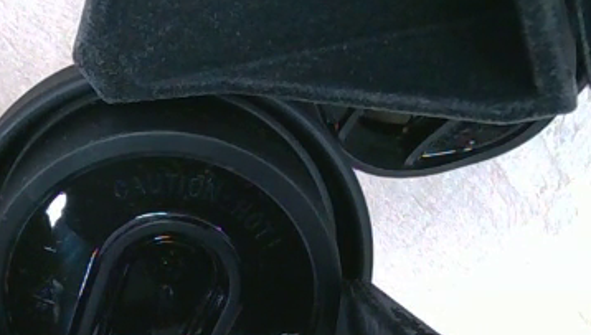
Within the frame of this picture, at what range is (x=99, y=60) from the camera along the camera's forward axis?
4.36 inches

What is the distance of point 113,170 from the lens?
0.124 meters

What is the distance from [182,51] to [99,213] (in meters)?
0.037

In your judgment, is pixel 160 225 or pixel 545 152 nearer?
pixel 160 225

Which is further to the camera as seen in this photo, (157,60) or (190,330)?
(190,330)

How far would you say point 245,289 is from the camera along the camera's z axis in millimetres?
134

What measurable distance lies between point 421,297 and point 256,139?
0.510 feet

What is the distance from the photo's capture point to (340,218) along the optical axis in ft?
0.475

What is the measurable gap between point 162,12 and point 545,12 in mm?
52

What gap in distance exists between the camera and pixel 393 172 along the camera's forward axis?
217mm

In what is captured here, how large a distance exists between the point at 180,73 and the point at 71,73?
0.032m

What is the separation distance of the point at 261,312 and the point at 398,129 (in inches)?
3.68

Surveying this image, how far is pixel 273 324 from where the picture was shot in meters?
0.138

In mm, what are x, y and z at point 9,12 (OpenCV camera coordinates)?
(-90, -49, 213)

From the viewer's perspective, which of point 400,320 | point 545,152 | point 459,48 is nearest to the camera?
point 459,48

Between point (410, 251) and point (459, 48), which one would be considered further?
point (410, 251)

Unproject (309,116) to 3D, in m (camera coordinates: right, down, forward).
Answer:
(0.002, -0.010, 0.140)

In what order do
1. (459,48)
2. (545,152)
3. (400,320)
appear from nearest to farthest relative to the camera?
(459,48) < (400,320) < (545,152)

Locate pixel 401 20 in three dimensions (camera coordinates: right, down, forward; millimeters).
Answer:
(14, -19, 95)

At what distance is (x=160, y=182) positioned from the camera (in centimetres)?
12.4

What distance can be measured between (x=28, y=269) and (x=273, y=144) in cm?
5.2

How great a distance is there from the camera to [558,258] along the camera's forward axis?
0.266 metres

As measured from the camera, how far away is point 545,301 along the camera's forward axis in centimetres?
27.1
